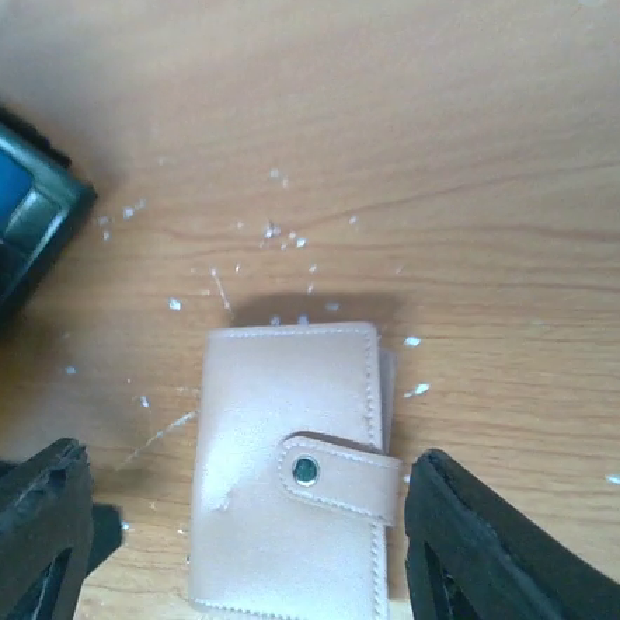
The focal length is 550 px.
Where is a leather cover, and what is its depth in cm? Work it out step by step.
Pixel: (285, 549)
Endpoints: (195, 467), (398, 473)
Span in pixels = sqrt((398 - 195)^2 + (473 - 467)^2) = 203 px
True span ≈ 7.8 cm
Distance = focal length * true span / span in pixels = 550 * 7.8 / 203 = 21.1 cm
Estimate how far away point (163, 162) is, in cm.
28.2
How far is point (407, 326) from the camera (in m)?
0.211
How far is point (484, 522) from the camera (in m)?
0.065
